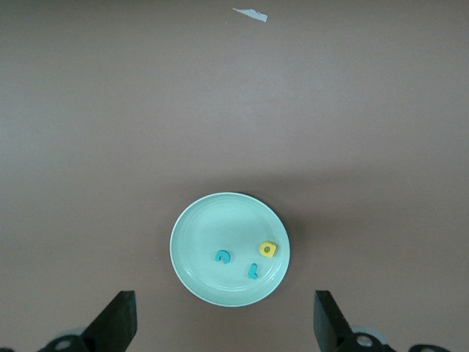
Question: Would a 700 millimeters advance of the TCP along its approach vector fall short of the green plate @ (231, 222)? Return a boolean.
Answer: False

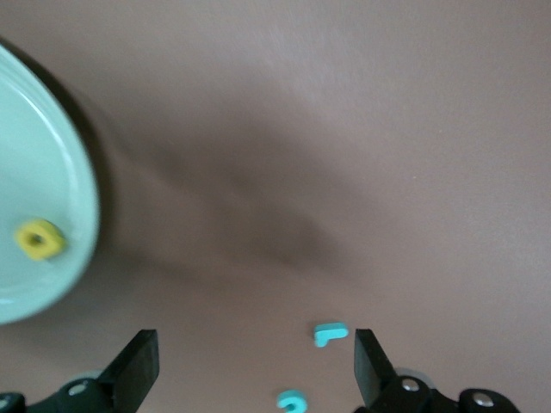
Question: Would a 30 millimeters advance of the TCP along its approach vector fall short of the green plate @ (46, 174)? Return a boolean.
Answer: True

